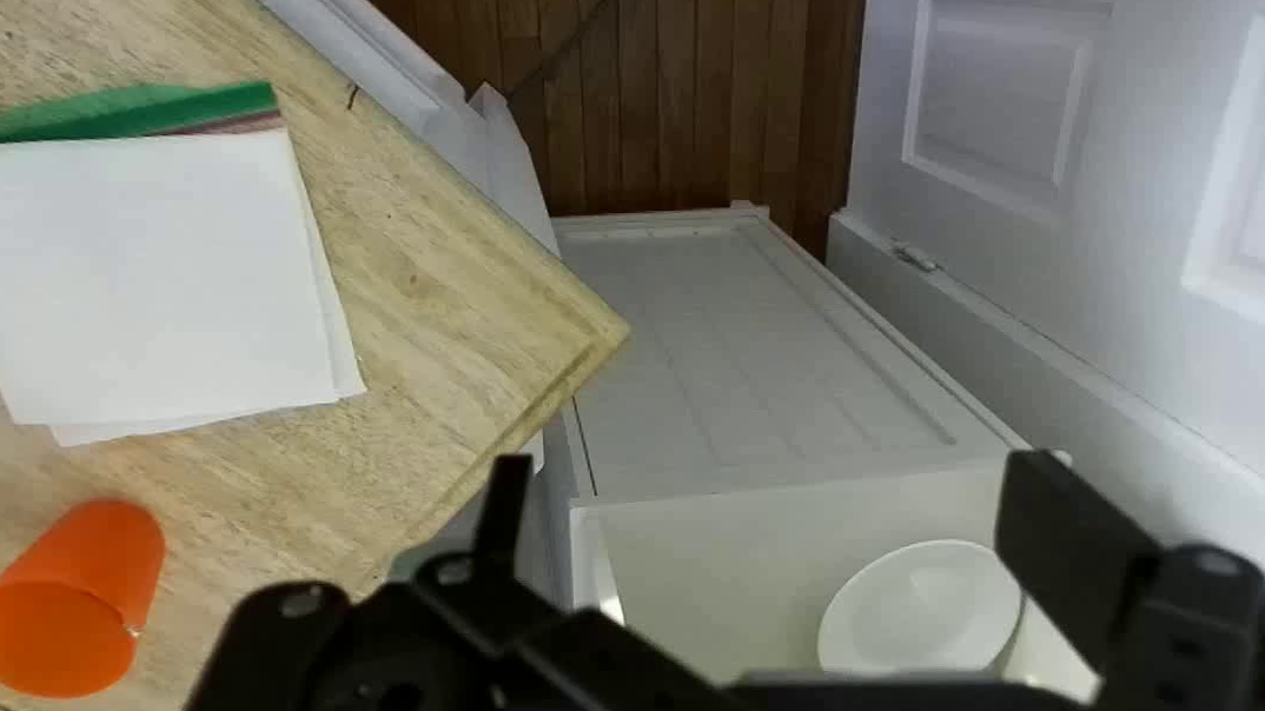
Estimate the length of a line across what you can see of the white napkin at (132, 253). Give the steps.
True size ≈ 15.2 cm
Edges: (113, 139), (163, 429)
Size in pixels = √((163 - 113)² + (429 - 139)²) = 294 px
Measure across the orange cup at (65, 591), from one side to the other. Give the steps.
True size ≈ 7.4 cm
Edges: (26, 551), (131, 660)
Size in pixels = √((131 - 26)² + (660 - 551)²) = 151 px
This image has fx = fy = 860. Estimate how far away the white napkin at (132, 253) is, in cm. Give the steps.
Depth = focal length · true size / size in pixels = 860 · 15.2 / 294 = 44.5 cm
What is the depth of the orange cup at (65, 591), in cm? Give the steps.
Depth = focal length · true size / size in pixels = 860 · 7.4 / 151 = 42.1 cm
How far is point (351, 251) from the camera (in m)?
0.443
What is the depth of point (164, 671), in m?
0.544
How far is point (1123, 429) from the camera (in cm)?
82.4
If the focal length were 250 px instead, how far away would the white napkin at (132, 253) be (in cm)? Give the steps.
Depth = focal length · true size / size in pixels = 250 · 15.2 / 294 = 12.9 cm
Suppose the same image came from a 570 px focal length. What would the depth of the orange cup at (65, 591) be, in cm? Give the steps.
Depth = focal length · true size / size in pixels = 570 · 7.4 / 151 = 27.9 cm
